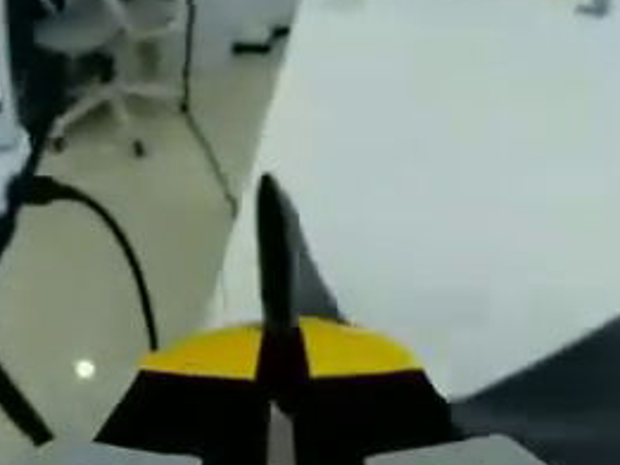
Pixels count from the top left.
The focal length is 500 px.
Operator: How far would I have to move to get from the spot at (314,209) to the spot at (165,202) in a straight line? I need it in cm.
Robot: 127.7
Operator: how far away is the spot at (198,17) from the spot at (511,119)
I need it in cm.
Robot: 215.1
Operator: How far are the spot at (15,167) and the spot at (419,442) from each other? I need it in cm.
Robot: 16.4
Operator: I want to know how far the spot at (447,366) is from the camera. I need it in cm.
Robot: 27.2
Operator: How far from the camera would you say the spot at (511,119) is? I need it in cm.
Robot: 47.1
